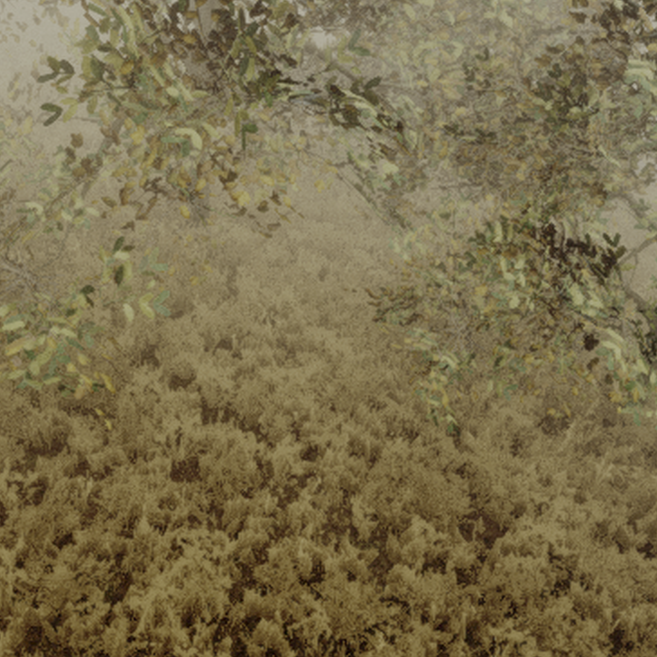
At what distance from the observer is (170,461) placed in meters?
6.49

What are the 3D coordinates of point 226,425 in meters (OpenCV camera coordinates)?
(-1.19, 1.06, 7.00)

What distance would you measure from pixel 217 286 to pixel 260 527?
146 inches

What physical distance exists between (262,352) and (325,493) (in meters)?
2.12

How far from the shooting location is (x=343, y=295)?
29.8ft

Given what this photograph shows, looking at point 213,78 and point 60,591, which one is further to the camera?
point 60,591

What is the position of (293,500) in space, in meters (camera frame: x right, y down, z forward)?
(-0.38, 1.80, 6.65)

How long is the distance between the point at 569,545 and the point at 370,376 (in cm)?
279

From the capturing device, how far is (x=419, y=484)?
6544mm

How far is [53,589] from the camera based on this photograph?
4.99 metres

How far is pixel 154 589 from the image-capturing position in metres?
5.18

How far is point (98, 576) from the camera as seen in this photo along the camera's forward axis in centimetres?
566

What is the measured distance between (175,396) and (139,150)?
148 inches

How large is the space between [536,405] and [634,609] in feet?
9.04

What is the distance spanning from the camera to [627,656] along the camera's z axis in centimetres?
579

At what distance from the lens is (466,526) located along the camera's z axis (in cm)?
683

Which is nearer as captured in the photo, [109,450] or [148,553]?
[148,553]

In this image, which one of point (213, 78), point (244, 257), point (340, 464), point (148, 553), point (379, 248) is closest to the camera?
point (213, 78)

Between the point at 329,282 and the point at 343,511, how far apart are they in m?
4.00

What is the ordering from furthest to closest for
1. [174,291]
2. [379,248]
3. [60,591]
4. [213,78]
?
[379,248], [174,291], [60,591], [213,78]

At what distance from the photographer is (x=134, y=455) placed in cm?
670

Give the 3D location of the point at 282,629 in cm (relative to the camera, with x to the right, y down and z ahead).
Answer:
(-39, 249, 542)
